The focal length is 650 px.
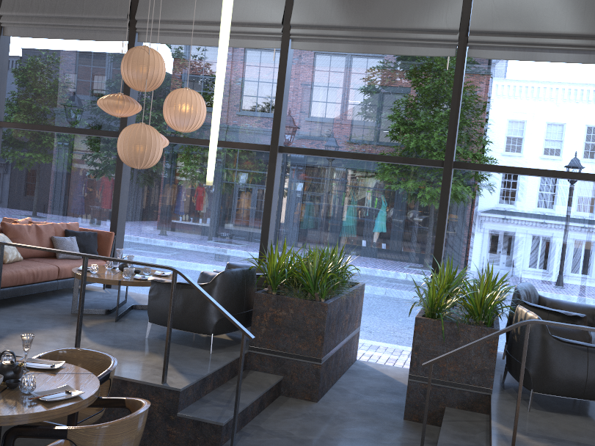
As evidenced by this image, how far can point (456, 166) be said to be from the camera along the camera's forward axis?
7277 mm

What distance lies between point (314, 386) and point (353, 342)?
4.98ft

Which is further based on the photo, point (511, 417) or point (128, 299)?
point (128, 299)

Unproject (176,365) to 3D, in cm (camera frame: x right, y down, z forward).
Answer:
(-97, 115, 525)

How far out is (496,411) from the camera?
194 inches

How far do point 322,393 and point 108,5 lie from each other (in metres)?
5.67

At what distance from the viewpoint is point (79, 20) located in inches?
337

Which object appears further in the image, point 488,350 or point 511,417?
point 488,350

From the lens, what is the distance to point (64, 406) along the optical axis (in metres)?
3.49

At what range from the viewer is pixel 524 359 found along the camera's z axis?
4.07 meters

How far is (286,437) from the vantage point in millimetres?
4915

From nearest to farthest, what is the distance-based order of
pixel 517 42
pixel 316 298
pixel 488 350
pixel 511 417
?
pixel 511 417 < pixel 488 350 < pixel 316 298 < pixel 517 42

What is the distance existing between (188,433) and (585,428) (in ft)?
9.49

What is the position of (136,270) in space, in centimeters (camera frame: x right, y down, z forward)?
(-175, 52, 712)

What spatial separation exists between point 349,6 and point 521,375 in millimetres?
4973

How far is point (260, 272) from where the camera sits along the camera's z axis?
767 centimetres

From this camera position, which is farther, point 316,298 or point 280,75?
point 280,75

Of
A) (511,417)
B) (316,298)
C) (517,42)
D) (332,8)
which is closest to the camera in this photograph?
(511,417)

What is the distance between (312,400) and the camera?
583 centimetres

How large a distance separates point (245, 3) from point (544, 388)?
18.1 feet

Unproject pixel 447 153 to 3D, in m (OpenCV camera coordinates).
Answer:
(1.68, -0.77, 7.25)

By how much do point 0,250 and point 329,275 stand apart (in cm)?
275

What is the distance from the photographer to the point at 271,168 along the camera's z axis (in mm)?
7841
